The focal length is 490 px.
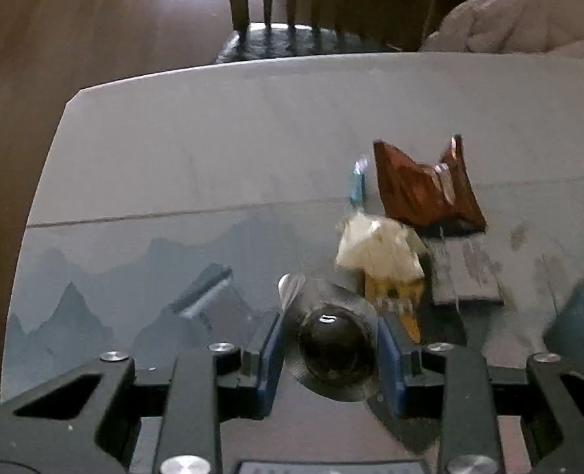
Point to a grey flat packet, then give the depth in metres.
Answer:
[466,275], 0.404 metres

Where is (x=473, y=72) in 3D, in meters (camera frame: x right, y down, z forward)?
(0.212, -0.194, 0.528)

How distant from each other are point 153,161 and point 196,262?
0.120m

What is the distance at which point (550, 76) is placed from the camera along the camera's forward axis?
53.0cm

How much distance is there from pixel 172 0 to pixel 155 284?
165.5 centimetres

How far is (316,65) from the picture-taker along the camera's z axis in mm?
527

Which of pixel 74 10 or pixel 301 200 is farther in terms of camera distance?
pixel 74 10

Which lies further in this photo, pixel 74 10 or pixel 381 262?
pixel 74 10

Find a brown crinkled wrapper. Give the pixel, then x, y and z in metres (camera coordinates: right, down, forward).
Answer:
(428, 183), at (0.116, -0.046, 0.408)

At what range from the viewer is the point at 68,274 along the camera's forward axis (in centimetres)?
41.9

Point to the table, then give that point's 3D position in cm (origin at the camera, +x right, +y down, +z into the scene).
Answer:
(204, 138), at (-8.9, -9.8, 48.3)

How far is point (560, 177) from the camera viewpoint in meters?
0.464

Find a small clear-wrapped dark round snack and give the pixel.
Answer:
(333,342)

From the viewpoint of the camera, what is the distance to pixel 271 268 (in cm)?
42.4

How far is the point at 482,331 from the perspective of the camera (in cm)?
39.7

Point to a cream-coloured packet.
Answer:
[377,246]

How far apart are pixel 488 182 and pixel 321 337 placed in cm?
37.6

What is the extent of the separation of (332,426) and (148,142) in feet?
1.065

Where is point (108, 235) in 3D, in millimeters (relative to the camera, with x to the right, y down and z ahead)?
(-171, 0, 437)

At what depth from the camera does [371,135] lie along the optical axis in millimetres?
485

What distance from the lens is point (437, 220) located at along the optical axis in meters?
0.420

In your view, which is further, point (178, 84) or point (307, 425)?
point (178, 84)

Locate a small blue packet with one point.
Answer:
[358,181]
